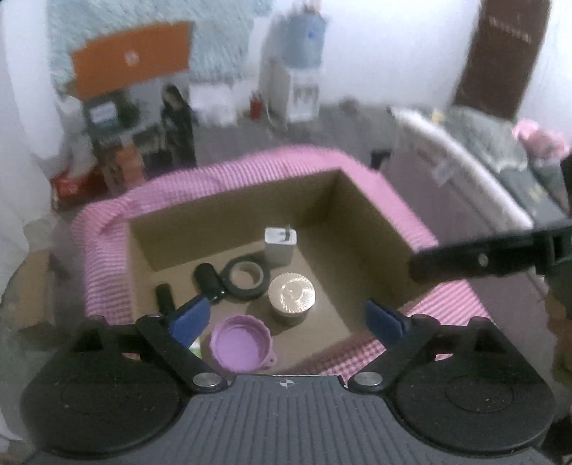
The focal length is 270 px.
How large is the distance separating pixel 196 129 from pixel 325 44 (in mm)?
1012

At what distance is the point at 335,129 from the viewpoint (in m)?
1.65

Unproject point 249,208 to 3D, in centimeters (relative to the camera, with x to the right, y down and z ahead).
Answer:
(-4.7, -3.1, 35.6)

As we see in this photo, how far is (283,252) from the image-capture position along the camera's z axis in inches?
14.46

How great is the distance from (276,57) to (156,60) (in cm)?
96.6

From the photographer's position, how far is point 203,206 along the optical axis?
1.051 feet

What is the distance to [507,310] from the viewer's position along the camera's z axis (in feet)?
1.60

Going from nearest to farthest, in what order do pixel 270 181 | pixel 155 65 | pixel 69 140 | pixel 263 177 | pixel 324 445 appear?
pixel 324 445, pixel 270 181, pixel 263 177, pixel 155 65, pixel 69 140

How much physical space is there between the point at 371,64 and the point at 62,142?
84.09 inches

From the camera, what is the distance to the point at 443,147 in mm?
598

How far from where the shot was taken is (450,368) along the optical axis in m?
0.06

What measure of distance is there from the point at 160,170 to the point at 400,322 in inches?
46.27

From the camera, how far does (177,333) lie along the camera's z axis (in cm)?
9.6

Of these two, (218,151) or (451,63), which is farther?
(451,63)

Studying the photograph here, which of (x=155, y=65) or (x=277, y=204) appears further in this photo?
(x=155, y=65)

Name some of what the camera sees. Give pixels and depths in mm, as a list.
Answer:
- cardboard box [363,230]: 364 mm
- purple collapsible cup [238,343]: 296 mm

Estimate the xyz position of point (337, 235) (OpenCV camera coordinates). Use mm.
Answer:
(82, 4, 431)

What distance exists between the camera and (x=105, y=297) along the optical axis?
311 mm
